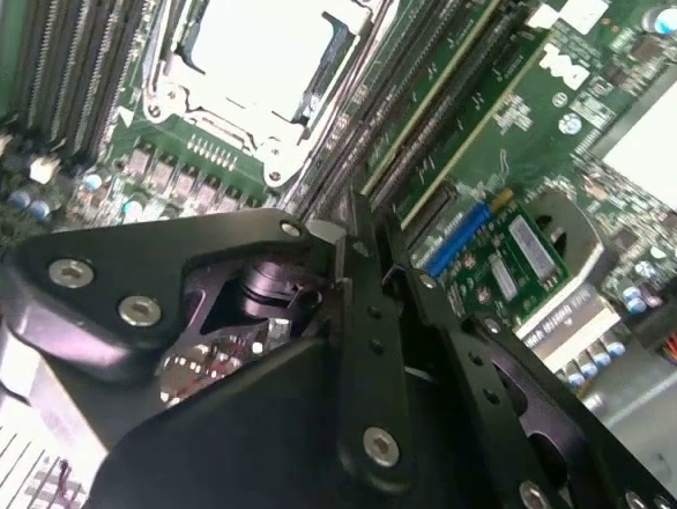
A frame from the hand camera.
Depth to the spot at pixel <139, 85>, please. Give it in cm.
18.1 cm
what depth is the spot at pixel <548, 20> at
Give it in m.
0.146 m
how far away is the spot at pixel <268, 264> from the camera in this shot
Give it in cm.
10.9 cm
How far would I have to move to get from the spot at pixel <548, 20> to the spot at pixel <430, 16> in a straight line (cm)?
4.0 cm
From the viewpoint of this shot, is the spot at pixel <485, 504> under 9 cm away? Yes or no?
Yes
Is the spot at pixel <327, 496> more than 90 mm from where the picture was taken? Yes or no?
No
